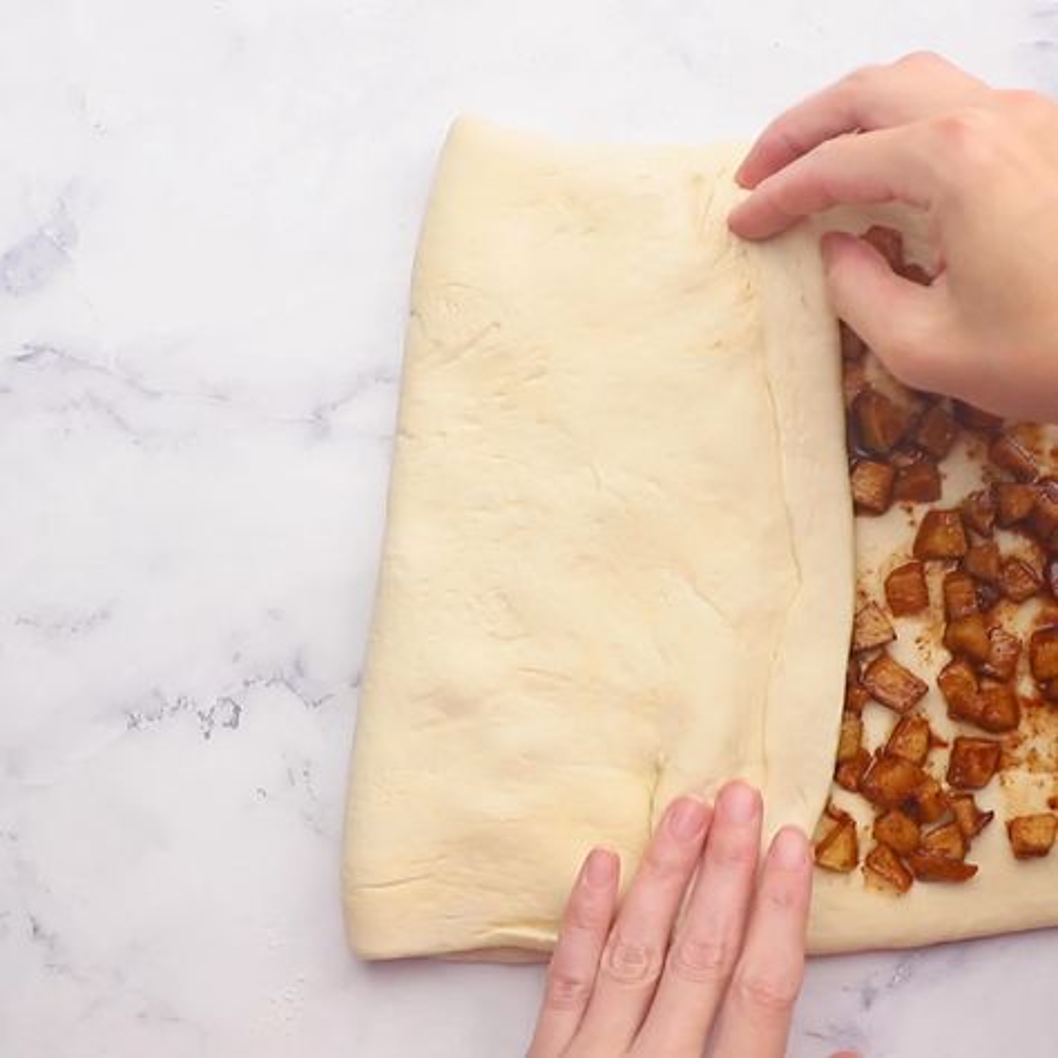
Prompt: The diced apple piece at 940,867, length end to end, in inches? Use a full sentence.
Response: The longest measurement of the diced apple piece at 940,867 is around 0.8 in.

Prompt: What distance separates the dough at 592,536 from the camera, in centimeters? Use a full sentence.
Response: The range from the camera to the dough at 592,536 is 63.5 cm.

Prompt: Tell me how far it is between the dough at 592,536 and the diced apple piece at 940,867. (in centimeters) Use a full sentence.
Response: A straight line from the dough at 592,536 to the diced apple piece at 940,867 would be 13.9 cm long.

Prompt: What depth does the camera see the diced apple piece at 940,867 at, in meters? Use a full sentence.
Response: In this image, the depth of the diced apple piece at 940,867 is roughly 0.640 m.

